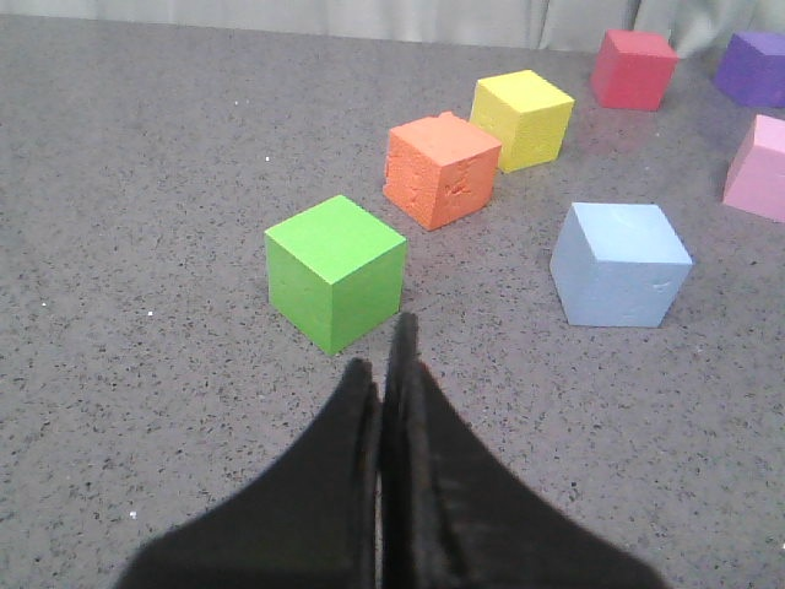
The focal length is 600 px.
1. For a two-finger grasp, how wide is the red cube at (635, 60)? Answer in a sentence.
The width of the red cube at (635, 60) is 7.6 centimetres.
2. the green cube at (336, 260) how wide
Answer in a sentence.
The real-world width of the green cube at (336, 260) is close to 8.8 centimetres.
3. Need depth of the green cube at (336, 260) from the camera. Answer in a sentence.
In camera coordinates, the green cube at (336, 260) has a depth of 33.3 centimetres.
